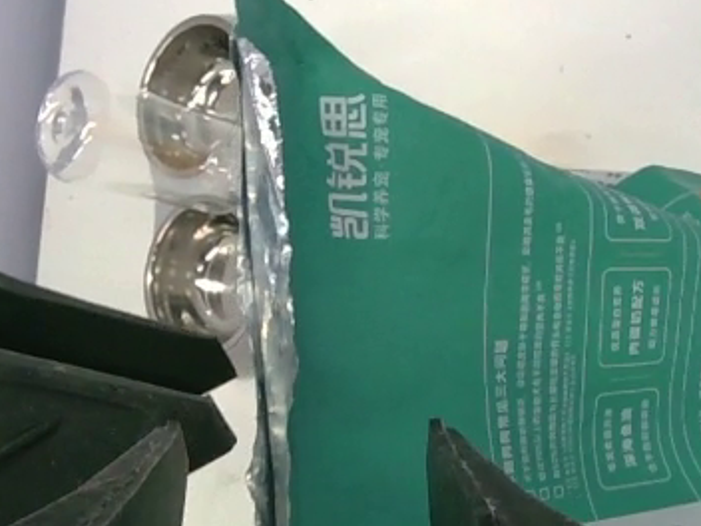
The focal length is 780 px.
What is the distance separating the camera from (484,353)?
0.662 feet

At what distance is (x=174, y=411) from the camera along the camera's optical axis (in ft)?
0.528

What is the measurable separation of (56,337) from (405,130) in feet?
0.350

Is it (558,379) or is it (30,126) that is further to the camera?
(30,126)

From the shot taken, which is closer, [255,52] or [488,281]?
[255,52]

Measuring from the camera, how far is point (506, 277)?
205mm

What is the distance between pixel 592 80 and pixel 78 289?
1.800ft

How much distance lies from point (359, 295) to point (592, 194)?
0.078 metres

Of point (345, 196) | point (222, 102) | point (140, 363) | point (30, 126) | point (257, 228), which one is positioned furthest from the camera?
point (30, 126)

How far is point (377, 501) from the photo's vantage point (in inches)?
7.27

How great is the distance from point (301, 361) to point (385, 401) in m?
0.024

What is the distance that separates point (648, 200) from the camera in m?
0.261

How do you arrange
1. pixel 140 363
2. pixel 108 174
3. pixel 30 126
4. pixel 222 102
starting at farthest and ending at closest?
pixel 30 126 > pixel 222 102 > pixel 108 174 > pixel 140 363

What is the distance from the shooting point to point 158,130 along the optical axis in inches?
20.09

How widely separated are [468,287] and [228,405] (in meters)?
0.495

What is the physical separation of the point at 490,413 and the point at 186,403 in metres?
0.081

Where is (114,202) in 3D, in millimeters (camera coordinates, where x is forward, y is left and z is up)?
(789, 237, 60)

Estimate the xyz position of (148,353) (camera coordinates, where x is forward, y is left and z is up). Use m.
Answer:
(0.212, 0.055, -0.025)

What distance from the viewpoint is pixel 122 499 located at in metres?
0.114

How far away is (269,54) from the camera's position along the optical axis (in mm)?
181

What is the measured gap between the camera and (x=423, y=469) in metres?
0.191

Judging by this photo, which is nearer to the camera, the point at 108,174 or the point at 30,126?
the point at 108,174

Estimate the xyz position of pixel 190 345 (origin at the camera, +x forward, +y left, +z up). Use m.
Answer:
(0.214, 0.044, -0.023)
